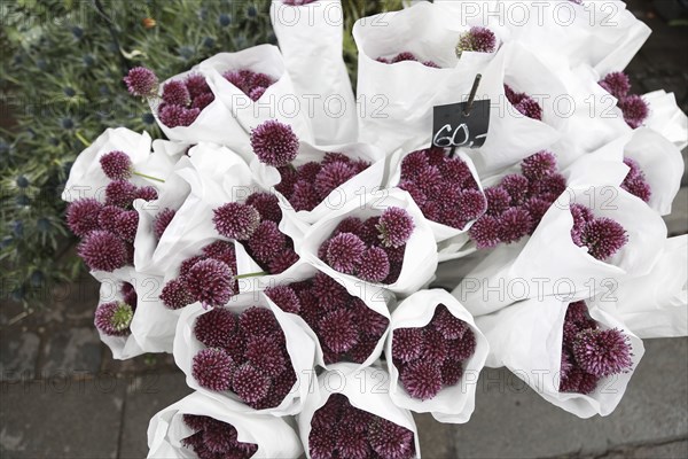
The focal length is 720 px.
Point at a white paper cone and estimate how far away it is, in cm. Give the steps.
Location: (542, 352)
Opposite edges: (483, 316), (624, 391)
Span in pixels = sqrt((624 - 483)^2 + (391 - 316)^2) = 160 px
Actual span ≈ 15.5 cm
Distance = focal length * actual span / span in pixels = 720 * 15.5 / 160 = 69.8 cm
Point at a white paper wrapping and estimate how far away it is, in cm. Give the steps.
Location: (564, 257)
Opposite edges: (456, 296), (661, 218)
Span in pixels = sqrt((661 - 456)^2 + (296 - 218)^2) = 219 px
Actual span ≈ 22.0 cm
Distance = focal length * actual span / span in pixels = 720 * 22.0 / 219 = 72.3 cm
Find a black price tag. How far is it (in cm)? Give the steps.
Location: (461, 124)
Opposite edges: (432, 132), (489, 116)
Span in pixels = sqrt((489 - 432)^2 + (132 - 116)^2) = 59 px
Actual span ≈ 6.1 cm
Distance = focal length * actual span / span in pixels = 720 * 6.1 / 59 = 74.4 cm
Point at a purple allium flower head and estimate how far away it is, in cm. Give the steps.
Location: (602, 351)
Opposite edges: (572, 347), (631, 356)
Span in pixels = sqrt((631 - 572)^2 + (356 - 347)^2) = 60 px
Actual span ≈ 5.6 cm
Distance = focal length * actual span / span in pixels = 720 * 5.6 / 60 = 67.2 cm
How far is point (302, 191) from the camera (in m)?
0.777
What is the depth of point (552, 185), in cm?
80.5
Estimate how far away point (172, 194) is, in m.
0.789
